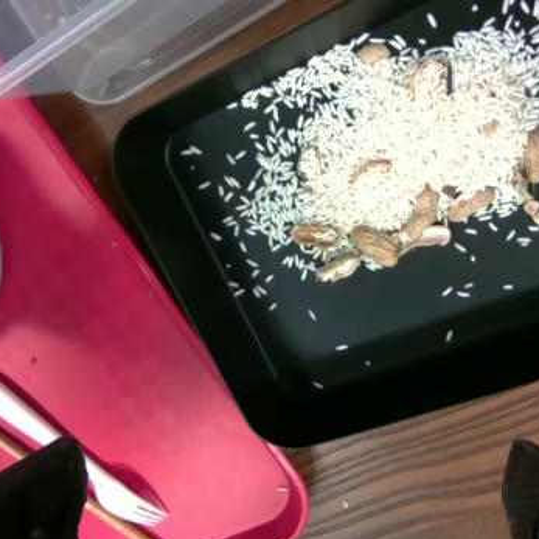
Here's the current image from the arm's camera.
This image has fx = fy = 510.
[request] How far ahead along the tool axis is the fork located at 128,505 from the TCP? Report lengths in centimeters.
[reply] Around 17.4 centimeters.
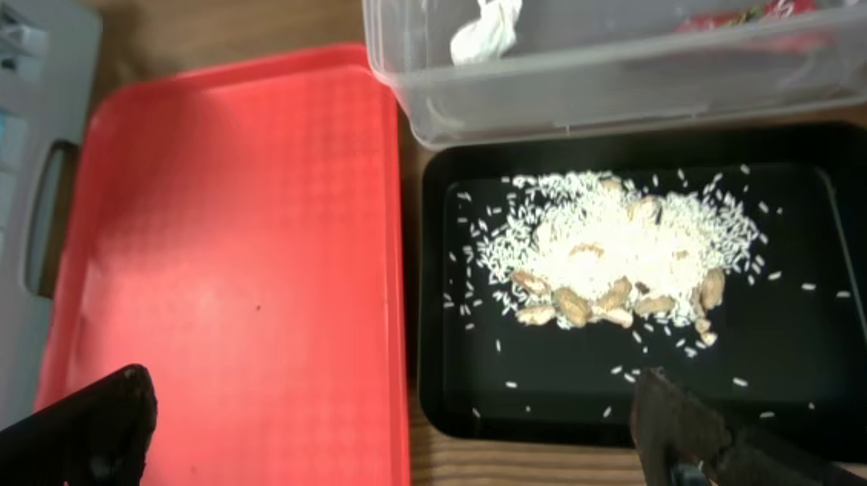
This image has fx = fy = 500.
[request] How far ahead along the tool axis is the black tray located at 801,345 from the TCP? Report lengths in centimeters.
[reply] Around 16.2 centimeters.
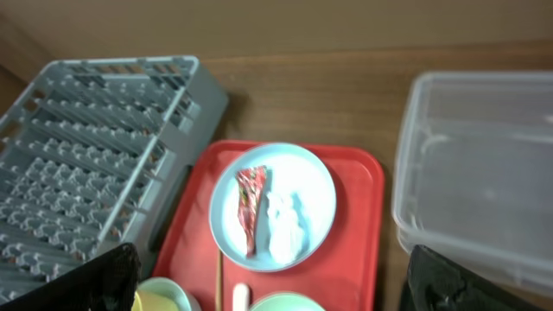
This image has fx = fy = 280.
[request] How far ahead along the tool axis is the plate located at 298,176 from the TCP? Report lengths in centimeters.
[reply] Around 28.5 centimeters.
